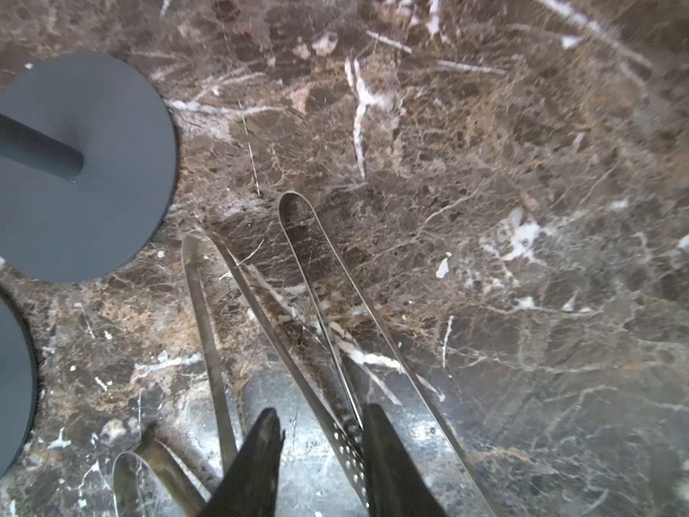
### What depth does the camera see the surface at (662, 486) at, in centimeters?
16.7cm.

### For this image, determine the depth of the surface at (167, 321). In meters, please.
0.168m.

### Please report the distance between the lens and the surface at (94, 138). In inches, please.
6.7in.

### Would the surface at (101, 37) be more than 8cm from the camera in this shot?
Yes.

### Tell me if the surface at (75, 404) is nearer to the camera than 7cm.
No.

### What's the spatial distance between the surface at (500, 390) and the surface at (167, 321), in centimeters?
19.6cm.

